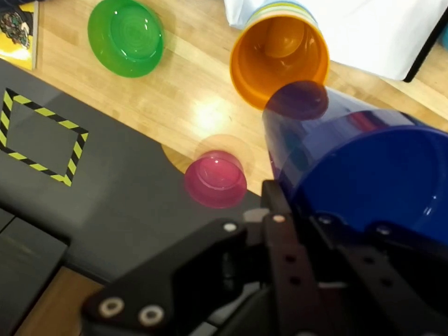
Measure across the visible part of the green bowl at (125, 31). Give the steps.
True size ≈ 11.4 cm
Edge pixels: (88, 38), (163, 38)
Size in the image = 163 − 88 = 75 px
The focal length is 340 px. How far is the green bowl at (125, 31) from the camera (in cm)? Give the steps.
Distance = focal length × true size / size in the image = 340 × 11.4 / 75 = 51.7 cm
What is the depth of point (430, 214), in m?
0.18
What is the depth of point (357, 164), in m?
0.20
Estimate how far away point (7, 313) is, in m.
2.00
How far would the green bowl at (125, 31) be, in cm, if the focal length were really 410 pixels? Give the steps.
Distance = focal length × true size / size in the image = 410 × 11.4 / 75 = 62.3 cm
